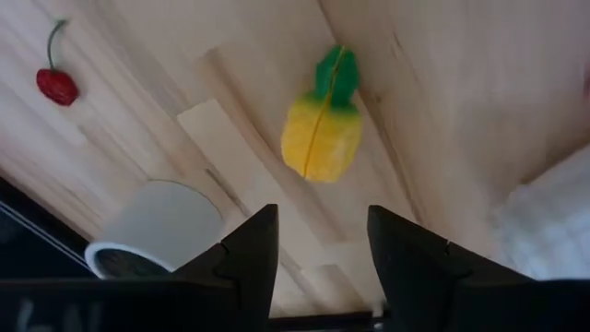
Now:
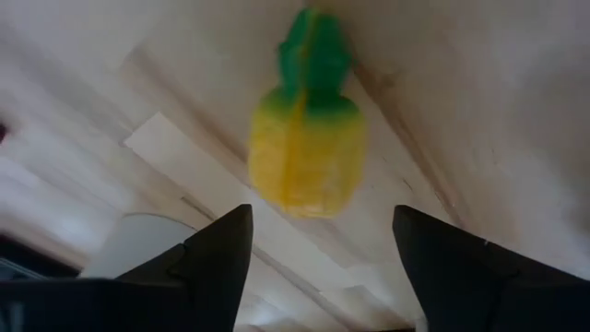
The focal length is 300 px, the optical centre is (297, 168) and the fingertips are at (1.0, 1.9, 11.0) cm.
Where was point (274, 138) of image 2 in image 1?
[306, 122]
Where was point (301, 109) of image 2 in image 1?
[327, 106]
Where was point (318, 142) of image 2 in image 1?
[334, 129]
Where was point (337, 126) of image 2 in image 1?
[345, 122]
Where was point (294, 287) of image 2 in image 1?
[280, 263]
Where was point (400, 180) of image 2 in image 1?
[377, 170]
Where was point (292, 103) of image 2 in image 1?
[321, 102]
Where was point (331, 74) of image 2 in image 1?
[347, 87]
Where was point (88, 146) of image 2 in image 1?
[144, 116]
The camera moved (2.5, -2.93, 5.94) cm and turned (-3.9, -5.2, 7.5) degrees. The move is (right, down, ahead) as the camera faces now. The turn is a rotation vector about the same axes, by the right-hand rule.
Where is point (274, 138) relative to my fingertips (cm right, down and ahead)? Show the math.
In image 1: (306, 122)
Lens distortion: small
Without the rotation = (306, 122) rotated by (3.9, 5.2, -7.5) degrees = (326, 98)
Parallax in x = 326 - 274 = 52 px
Pixels from centre = 326 - 297 = 29 px
Depth = (focal length * move right - pixels from centre * move ahead) / parallax = (300 * 2.5 - 29 * 5.94) / 52 = (750 - 172.26) / 52 = 577.74 / 52 = 11.1 cm
Right of the camera = (x - centre x) * depth / focal length = (274 - 297) * 11.1 / 300 = -0.9 cm
Down from the camera = (y - centre y) * depth / focal length = (138 - 168) * 11.1 / 300 = -1.1 cm
Offset = (right, down, depth) - fingertips = (-0.9, -1.1, 11.1) - (1.0, 1.9, 11.0) = (-1.9, -3.0, 0.1) cm
Would closing now pinch that exact spot? no
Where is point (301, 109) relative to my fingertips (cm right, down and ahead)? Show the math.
In image 1: (327, 106)
Lens distortion: small
Without the rotation = (327, 106) rotated by (3.9, 5.2, -7.5) degrees = (346, 78)
Parallax in x = 346 - 301 = 45 px
Pixels from centre = 346 - 297 = 49 px
Depth = (focal length * move right - pixels from centre * move ahead) / parallax = (300 * 2.5 - 49 * 5.94) / 45 = (750 - 291.06) / 45 = 458.94 / 45 = 10.2 cm
Right of the camera = (x - centre x) * depth / focal length = (301 - 297) * 10.2 / 300 = 0.1 cm
Down from the camera = (y - centre y) * depth / focal length = (109 - 168) * 10.2 / 300 = -2.0 cm
Offset = (right, down, depth) - fingertips = (0.1, -2.0, 10.2) - (1.0, 1.9, 11.0) = (-0.9, -3.9, -0.8) cm
Would closing now pinch that exact spot? no
